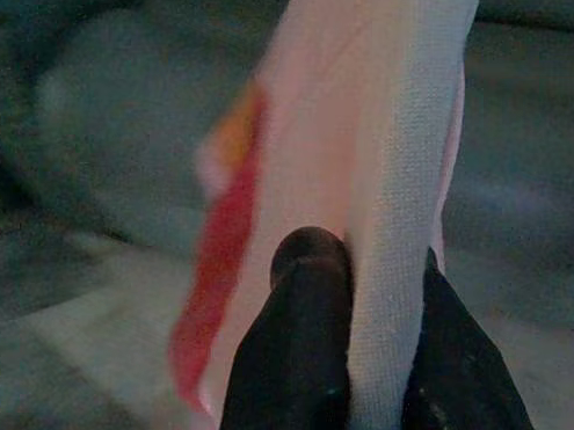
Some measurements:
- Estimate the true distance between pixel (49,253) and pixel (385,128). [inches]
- approx 39.4 in
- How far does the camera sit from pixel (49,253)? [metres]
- 0.938 m.
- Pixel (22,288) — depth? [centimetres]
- It's roughly 89.0 cm from the lens.
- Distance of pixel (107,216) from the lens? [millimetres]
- 838 mm from the camera.
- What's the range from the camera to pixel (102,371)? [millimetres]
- The camera is 798 mm from pixel (102,371).
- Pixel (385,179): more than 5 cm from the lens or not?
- Yes
